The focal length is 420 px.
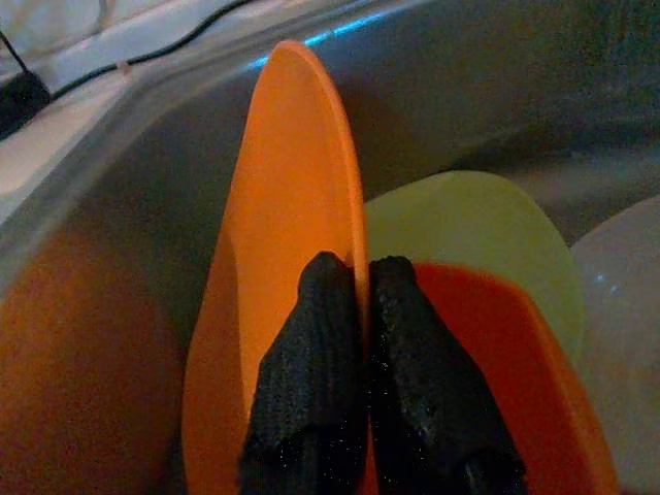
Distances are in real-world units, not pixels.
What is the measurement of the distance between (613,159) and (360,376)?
1.121 ft

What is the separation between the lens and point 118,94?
13.72 inches

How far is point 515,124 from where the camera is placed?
12.67 inches

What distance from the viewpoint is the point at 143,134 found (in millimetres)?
283

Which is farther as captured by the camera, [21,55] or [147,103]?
[21,55]

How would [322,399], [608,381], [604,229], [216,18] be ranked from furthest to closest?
[216,18]
[604,229]
[608,381]
[322,399]

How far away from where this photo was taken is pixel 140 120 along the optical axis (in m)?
0.294

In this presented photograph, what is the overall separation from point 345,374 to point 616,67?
32.6 centimetres

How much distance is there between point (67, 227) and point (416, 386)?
22.9cm

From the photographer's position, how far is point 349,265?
0.087 metres

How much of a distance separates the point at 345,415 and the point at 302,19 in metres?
0.326

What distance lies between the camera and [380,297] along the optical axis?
0.248 ft

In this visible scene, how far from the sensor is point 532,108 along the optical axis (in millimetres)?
311

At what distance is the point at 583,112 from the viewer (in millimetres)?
307

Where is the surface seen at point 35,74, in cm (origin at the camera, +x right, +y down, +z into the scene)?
(-29.1, -17.1, 40.8)

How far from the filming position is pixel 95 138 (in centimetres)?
28.9

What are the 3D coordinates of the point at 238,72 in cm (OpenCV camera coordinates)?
(-6.5, -12.7, 30.1)

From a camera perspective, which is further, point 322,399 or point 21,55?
point 21,55

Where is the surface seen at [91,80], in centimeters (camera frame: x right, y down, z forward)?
(-22.8, -16.0, 39.4)

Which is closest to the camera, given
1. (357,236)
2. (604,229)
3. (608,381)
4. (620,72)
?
(357,236)

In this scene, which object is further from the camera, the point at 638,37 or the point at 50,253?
the point at 638,37

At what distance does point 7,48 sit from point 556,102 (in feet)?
1.622

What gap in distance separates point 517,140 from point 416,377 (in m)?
0.321
